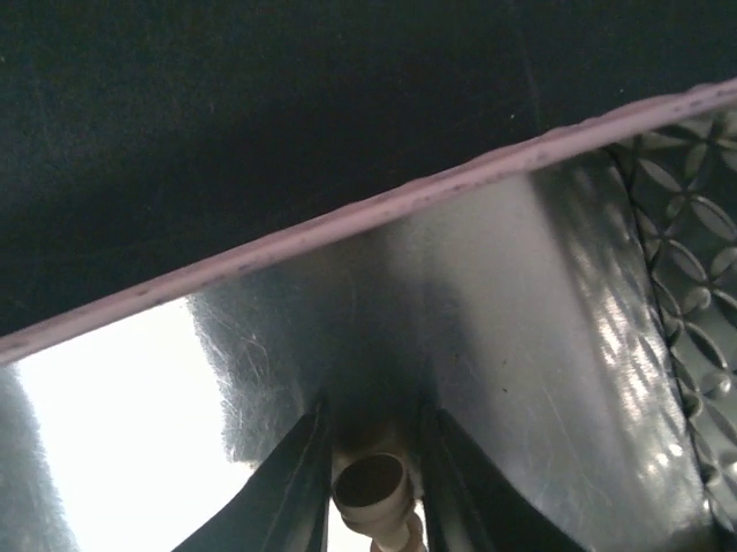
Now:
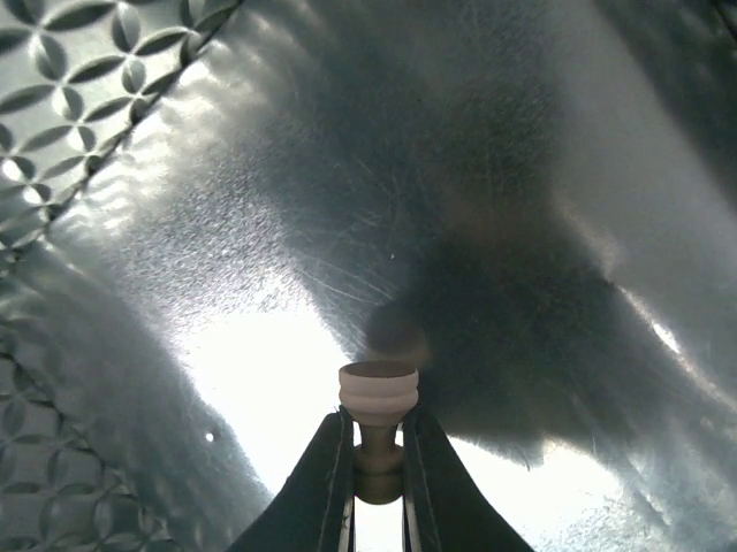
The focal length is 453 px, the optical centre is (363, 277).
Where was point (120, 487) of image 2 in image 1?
out of view
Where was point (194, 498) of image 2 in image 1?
out of view
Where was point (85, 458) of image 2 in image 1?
out of view
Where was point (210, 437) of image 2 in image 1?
out of view
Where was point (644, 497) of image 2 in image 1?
out of view
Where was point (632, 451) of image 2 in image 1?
out of view
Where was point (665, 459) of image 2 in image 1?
out of view
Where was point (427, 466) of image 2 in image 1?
on the gripper
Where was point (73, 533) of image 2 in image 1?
out of view
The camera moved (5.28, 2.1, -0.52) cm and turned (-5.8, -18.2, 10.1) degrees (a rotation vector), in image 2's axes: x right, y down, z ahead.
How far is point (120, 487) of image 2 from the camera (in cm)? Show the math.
Same point in image 1: out of view, so can't triangulate
Estimated depth ~ 12.8 cm
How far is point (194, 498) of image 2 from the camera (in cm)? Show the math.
Same point in image 1: out of view, so can't triangulate
Estimated depth ~ 12.5 cm
